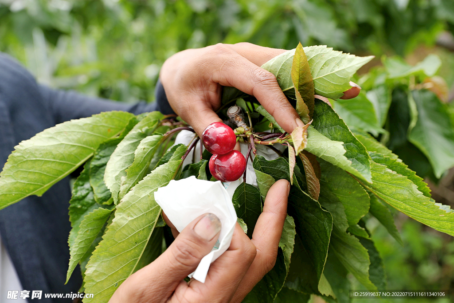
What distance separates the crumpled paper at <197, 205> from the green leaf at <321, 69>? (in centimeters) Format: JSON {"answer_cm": 12.0}
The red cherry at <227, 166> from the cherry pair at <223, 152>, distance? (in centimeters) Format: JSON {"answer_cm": 1.0}
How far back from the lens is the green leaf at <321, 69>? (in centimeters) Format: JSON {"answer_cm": 21.5}
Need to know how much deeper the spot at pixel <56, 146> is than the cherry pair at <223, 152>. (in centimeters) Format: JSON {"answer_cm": 5.8}
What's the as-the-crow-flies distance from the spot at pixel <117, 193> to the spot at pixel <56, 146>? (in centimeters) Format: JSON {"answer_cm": 7.8}
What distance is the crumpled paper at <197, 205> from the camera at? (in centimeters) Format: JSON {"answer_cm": 21.4}
